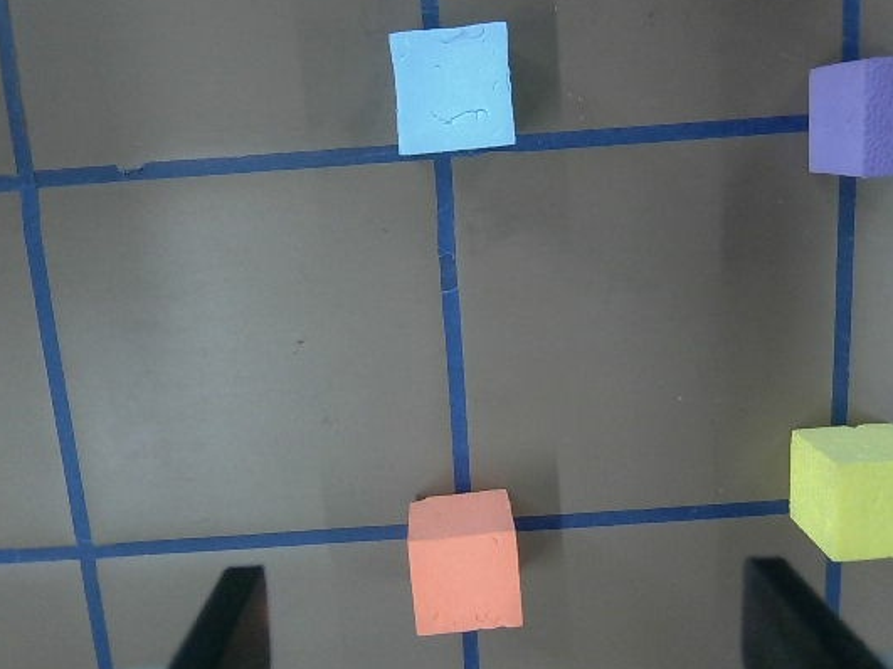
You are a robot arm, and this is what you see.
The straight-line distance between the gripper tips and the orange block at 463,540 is 286 millimetres.
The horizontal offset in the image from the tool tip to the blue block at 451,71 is 8 millimetres to the left.
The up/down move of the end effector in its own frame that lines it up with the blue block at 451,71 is 150 millimetres up.
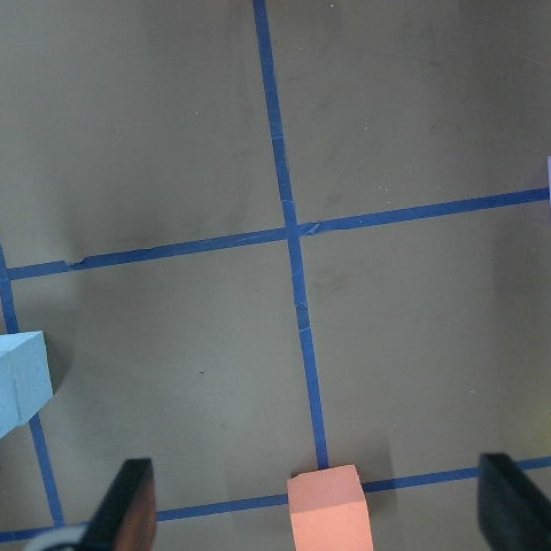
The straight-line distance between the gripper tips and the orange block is 288 millimetres.
